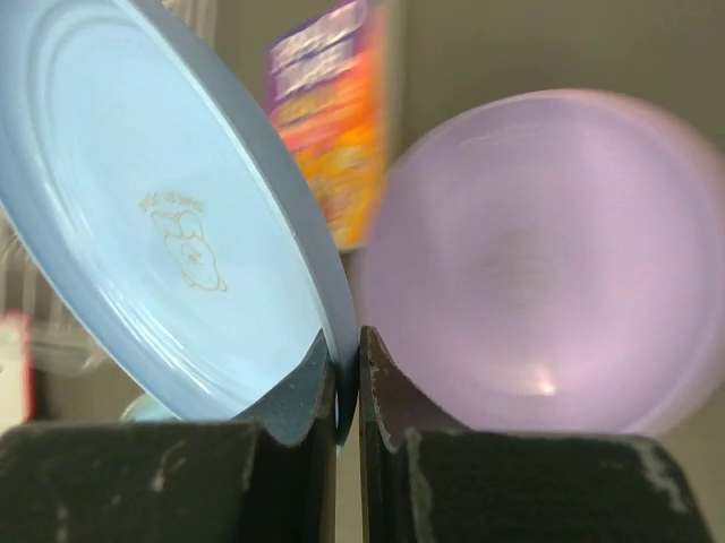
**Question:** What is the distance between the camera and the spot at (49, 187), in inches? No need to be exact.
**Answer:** It's about 8 in away.

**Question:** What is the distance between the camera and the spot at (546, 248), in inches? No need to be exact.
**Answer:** It's about 11 in away.

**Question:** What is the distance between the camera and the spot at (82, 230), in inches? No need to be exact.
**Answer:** It's about 8 in away.

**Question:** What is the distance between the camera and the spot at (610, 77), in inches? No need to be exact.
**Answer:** It's about 10 in away.

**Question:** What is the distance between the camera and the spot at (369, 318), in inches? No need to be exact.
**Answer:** It's about 11 in away.

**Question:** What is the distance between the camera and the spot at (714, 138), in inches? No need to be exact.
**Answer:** It's about 9 in away.

